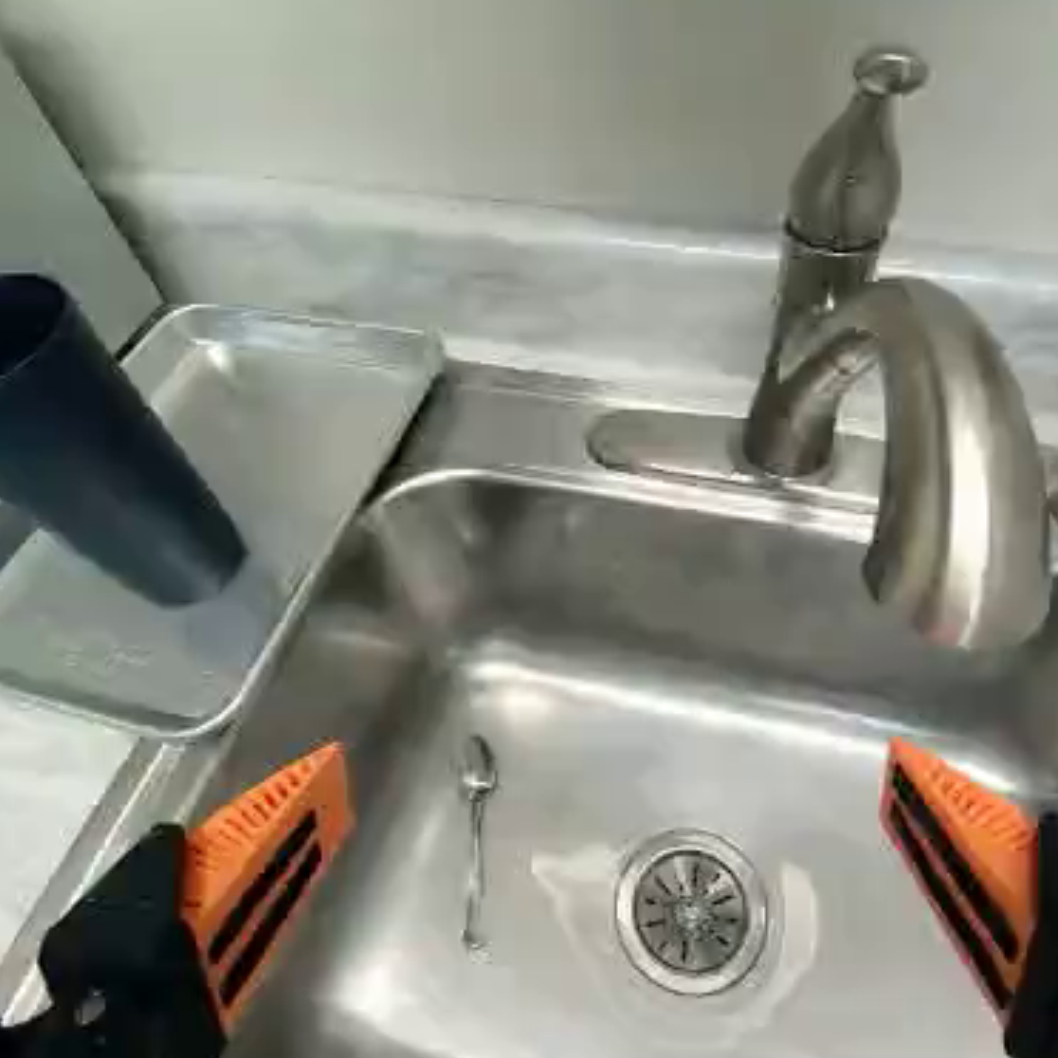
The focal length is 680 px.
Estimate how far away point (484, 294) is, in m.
0.491
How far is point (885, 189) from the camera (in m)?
0.293
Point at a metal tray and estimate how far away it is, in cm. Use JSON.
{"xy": [44, 672], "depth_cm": 39.1}
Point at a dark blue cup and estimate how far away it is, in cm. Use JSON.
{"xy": [89, 447], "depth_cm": 31.3}
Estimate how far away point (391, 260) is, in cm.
48.6
